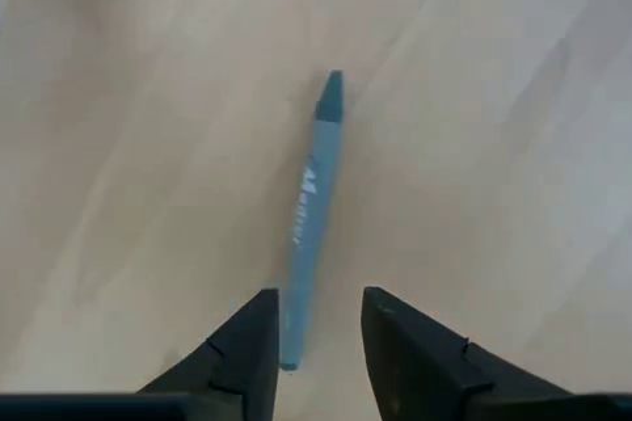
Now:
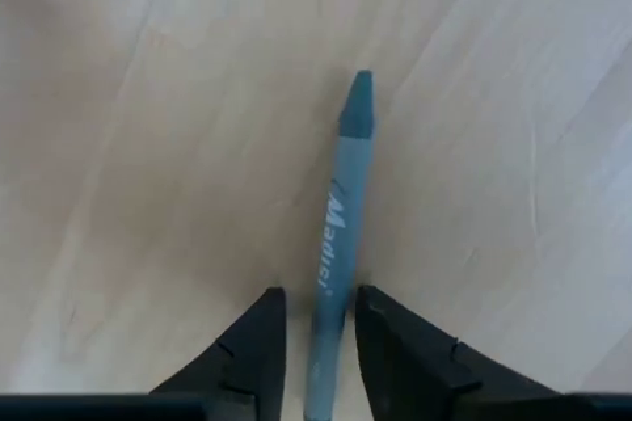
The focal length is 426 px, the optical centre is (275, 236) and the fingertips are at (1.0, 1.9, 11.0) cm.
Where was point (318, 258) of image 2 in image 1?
[293, 221]
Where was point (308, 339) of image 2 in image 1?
[283, 290]
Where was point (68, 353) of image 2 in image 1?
[81, 293]
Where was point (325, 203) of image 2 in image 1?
[301, 176]
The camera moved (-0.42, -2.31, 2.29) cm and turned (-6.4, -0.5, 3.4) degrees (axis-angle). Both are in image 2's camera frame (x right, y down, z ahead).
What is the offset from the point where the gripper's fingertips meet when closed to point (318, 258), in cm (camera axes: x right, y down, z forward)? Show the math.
Same point in image 1: (293, 221)
Lens distortion: small
Corrected for the turn = (293, 221) rotated by (6.4, 0.5, -3.4) degrees = (295, 172)
Disparity in y = 172 - 258 = -86 px
Pixels from centre = 172 - 236 = -64 px
Depth = (focal length × move down - pixels from centre × move ahead) / disparity = (426 × (-2.31) - (-64) × 2.29) / (-86) = (-984.06 - (-146.56)) / (-86) = -837.5 / (-86) = 9.7 cm
Right of the camera = (x - centre x) × depth / focal length = (318 - 275) × 9.7 / 426 = 1.0 cm
Down from the camera = (y - centre y) × depth / focal length = (258 - 236) × 9.7 / 426 = 0.5 cm
Offset = (right, down, depth) - fingertips = (1.0, 0.5, 9.7) - (1.0, 1.9, 11.0) = (0.0, -1.4, -1.3) cm
Between the fingers? maybe
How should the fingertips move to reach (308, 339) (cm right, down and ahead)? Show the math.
Same point in image 1: (283, 290)
Lens distortion: small
Corrected for the turn = (283, 290) rotated by (6.4, 0.5, -3.4) degrees = (288, 241)
Disparity in y = 241 - 339 = -98 px
Pixels from centre = 241 - 236 = 5 px
Depth = (focal length × move down - pixels from centre × move ahead) / disparity = (426 × (-2.31) - 5 × 2.29) / (-98) = (-984.06 - 11.45) / (-98) = -995.51 / (-98) = 10.2 cm
Right of the camera = (x - centre x) × depth / focal length = (308 - 275) × 10.2 / 426 = 0.8 cm
Down from the camera = (y - centre y) × depth / focal length = (339 - 236) × 10.2 / 426 = 2.5 cm
Offset = (right, down, depth) - fingertips = (0.8, 2.5, 10.2) - (1.0, 1.9, 11.0) = (-0.2, 0.6, -0.8) cm
Between the fingers? yes
